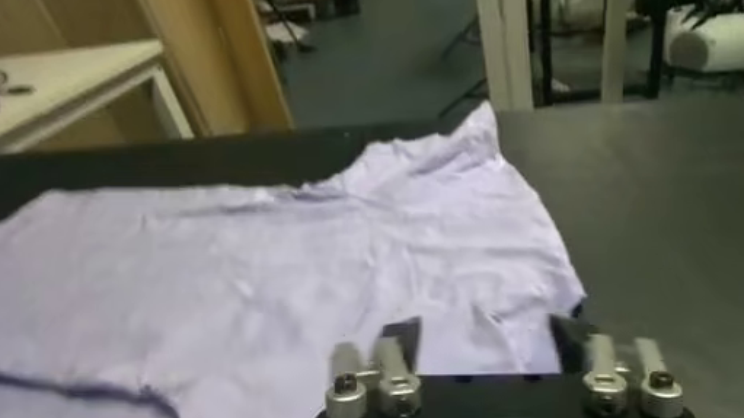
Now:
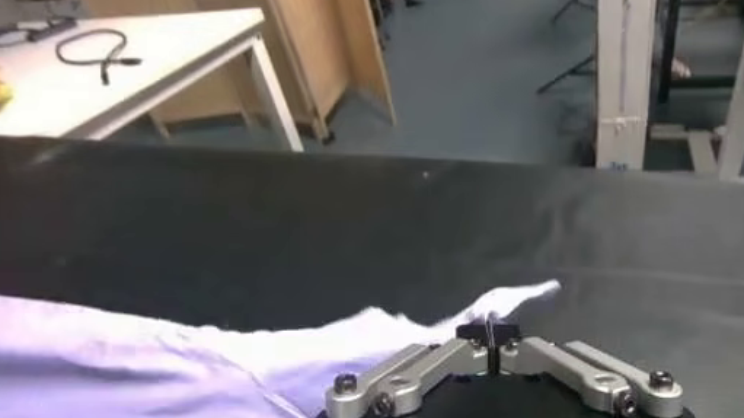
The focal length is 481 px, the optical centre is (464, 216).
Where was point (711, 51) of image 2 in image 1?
[583, 72]
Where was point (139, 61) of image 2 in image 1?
[29, 90]
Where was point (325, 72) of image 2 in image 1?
[223, 113]
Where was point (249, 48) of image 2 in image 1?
[150, 79]
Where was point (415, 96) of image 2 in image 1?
hidden
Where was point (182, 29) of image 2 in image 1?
[74, 63]
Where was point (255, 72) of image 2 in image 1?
[157, 103]
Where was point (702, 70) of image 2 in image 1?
[578, 86]
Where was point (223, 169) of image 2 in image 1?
[154, 155]
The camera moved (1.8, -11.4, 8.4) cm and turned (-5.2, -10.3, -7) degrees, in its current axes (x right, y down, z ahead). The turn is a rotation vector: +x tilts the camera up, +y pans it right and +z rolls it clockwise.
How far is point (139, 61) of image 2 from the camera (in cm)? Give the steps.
Match in image 1: (29, 90)
Lens distortion: small
Corrected for the turn = (29, 90) rotated by (5.2, 10.3, 7) degrees = (174, 19)
Parallax in y = 19 − 61 = -42 px
Pixels from centre = 19 − 216 = -197 px
Depth = (focal length × move down − pixels from centre × move ahead) / parallax = (481 × (-11.4) − (-197) × 8.4) / (-42) = (-5483.4 − (-1654.8)) / (-42) = -3828.6 / (-42) = 91.2 cm
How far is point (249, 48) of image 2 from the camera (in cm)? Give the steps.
Match in image 1: (150, 79)
Lens distortion: small
Corrected for the turn = (150, 79) rotated by (5.2, 10.3, 7) degrees = (273, 15)
Parallax in y = 15 − 48 = -33 px
Pixels from centre = 15 − 216 = -201 px
Depth = (focal length × move down − pixels from centre × move ahead) / parallax = (481 × (-11.4) − (-201) × 8.4) / (-33) = (-5483.4 − (-1688.4)) / (-33) = -3795 / (-33) = 115.0 cm
